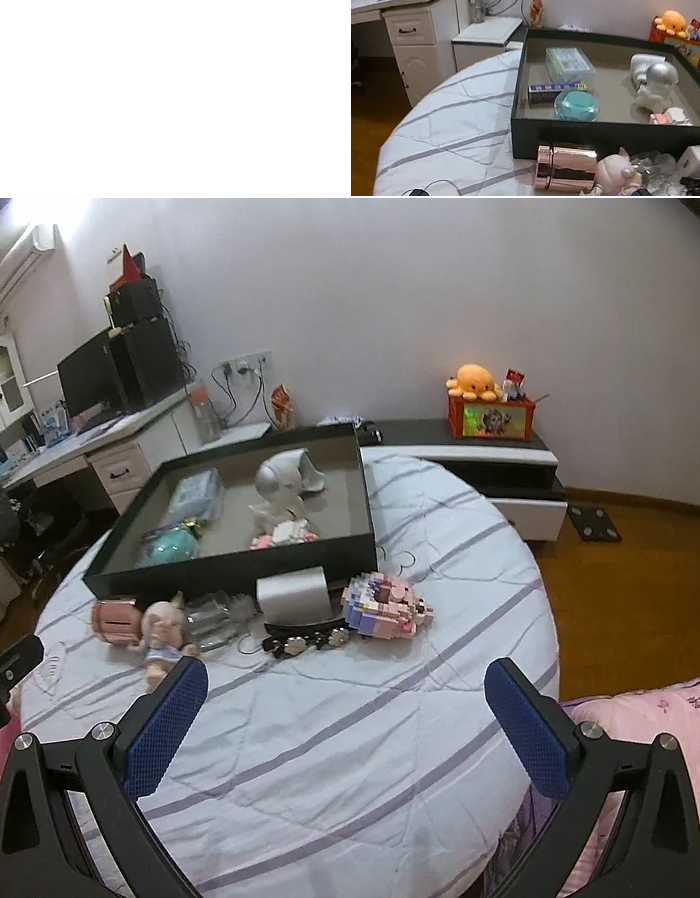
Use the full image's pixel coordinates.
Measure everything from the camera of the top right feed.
1. How far apart, point to point, are the baby doll at (615, 181) and the dark tray at (611, 135)? Reply in plain English.
It comes to 0.046 metres.
2. how far away is the dark tray at (611, 135) from the camera in this shot
Reply in plain English.
Its depth is about 0.217 metres.
3. gripper aperture needed for the rose-gold can at (565, 171)? Reply in plain English.
Roughly 0.035 metres.
4. Which is nearest the camera out of the rose-gold can at (565, 171) and the teal round case at (576, 106)? Reply in plain English.
I'd say the rose-gold can.
5. What's the range from the camera to the baby doll at (615, 181)? Reply in plain English.
The baby doll at (615, 181) sits about 0.192 metres away.
